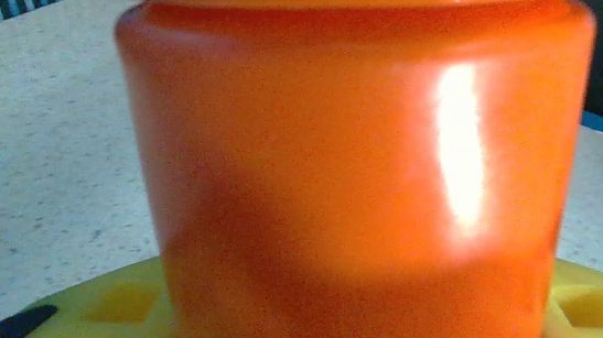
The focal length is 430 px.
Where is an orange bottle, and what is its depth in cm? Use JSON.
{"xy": [356, 61], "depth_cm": 3.9}
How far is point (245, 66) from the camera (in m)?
0.04
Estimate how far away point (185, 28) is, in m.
0.04
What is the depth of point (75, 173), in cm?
33.3
